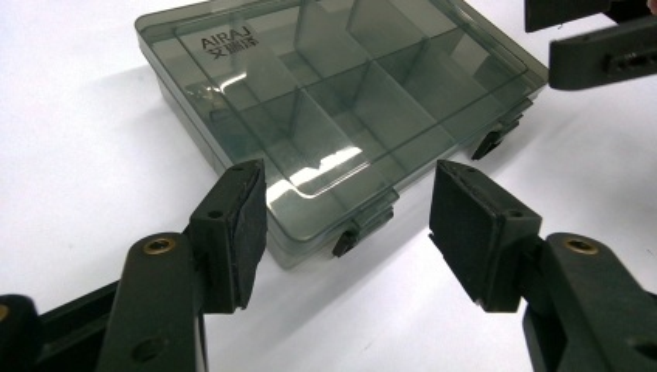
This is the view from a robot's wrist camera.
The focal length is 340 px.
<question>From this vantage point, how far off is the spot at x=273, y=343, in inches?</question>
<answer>5.6 in.</answer>
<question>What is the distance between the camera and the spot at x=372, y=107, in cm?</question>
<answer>19.8 cm.</answer>
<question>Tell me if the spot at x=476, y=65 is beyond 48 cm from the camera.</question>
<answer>No.</answer>
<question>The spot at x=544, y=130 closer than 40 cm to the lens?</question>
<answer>Yes.</answer>
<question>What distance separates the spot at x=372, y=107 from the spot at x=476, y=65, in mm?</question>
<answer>87 mm.</answer>
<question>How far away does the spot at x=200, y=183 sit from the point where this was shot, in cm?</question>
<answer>17.0 cm.</answer>
